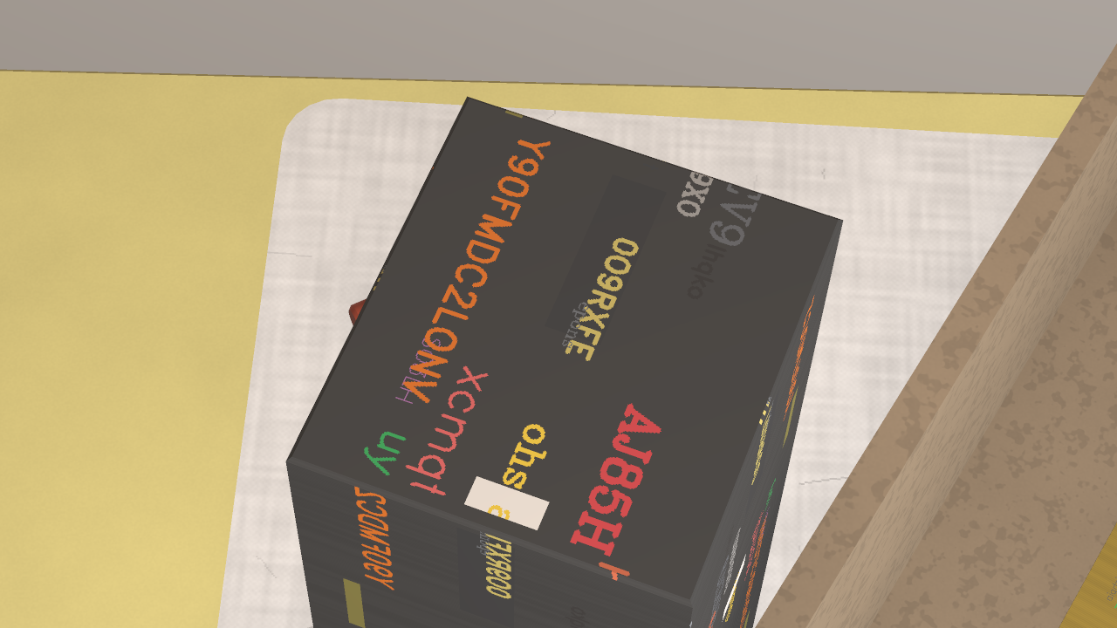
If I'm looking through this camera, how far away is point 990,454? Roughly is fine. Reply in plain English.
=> Along the camera's viewing axis, point 990,454 is 632 millimeters out.
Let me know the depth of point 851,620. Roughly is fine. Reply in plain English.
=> Relative to the camera, point 851,620 sits at a depth of 556 millimeters.
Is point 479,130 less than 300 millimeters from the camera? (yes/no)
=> no
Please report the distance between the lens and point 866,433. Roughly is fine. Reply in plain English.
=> The estimated depth of point 866,433 from the camera is 637 millimeters.
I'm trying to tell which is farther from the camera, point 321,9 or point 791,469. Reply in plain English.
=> Of point 321,9 and point 791,469, the one sitting further away is point 321,9.
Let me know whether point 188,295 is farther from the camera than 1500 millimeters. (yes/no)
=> no
